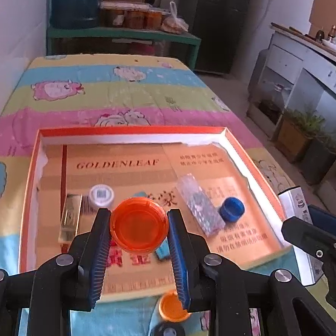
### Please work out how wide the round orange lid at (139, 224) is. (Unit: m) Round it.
0.03

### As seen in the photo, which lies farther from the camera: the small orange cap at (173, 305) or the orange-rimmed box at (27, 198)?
orange-rimmed box

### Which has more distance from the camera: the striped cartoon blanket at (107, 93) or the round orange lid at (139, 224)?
striped cartoon blanket

